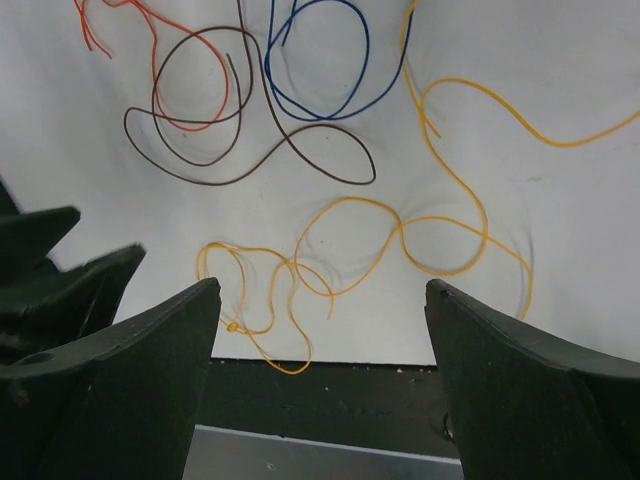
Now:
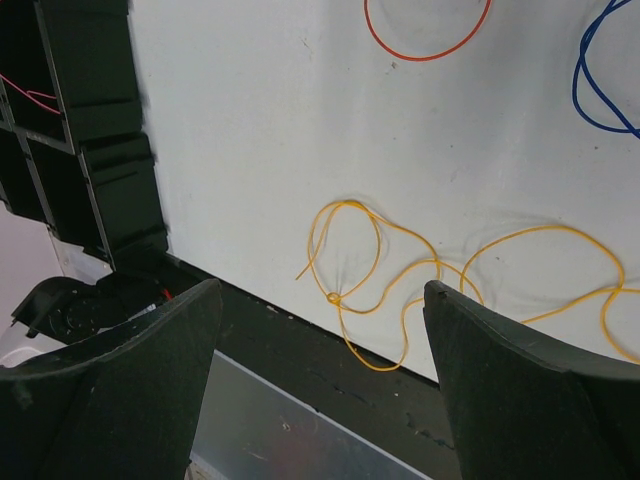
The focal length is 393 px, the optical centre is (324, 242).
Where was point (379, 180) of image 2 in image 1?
[220, 220]
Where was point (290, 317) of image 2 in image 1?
[222, 362]
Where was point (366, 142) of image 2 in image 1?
[197, 196]
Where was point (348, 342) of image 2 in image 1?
[269, 361]
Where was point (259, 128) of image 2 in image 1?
[125, 218]
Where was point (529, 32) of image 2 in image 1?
[247, 82]
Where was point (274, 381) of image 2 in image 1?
[240, 427]
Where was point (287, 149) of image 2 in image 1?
[151, 225]
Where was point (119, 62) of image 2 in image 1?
[2, 210]
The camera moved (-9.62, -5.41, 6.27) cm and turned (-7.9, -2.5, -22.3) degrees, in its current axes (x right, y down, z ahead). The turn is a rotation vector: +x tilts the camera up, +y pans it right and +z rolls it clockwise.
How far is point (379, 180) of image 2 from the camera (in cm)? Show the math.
Match in image 1: (220, 220)
Lens distortion: small
Without the rotation = (220, 220) rotated by (7.9, 2.5, 22.3) degrees = (262, 131)
Shift in x = 262 - 379 = -117 px
Pixels from centre = 262 - 324 = -62 px
Depth = (focal length * move right - pixels from centre * move ahead) / shift = (393 * (-9.62) - (-62) * 6.27) / (-117) = (-3780.66 - (-388.74)) / (-117) = -3391.92 / (-117) = 29.0 cm
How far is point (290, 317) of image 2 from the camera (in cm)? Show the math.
Match in image 1: (222, 362)
Lens distortion: small
Without the rotation = (222, 362) rotated by (7.9, 2.5, 22.3) degrees = (216, 263)
Shift in x = 216 - 290 = -74 px
Pixels from centre = 216 - 324 = -108 px
Depth = (focal length * move right - pixels from centre * move ahead) / shift = (393 * (-9.62) - (-108) * 6.27) / (-74) = (-3780.66 - (-677.16)) / (-74) = -3103.5 / (-74) = 41.9 cm
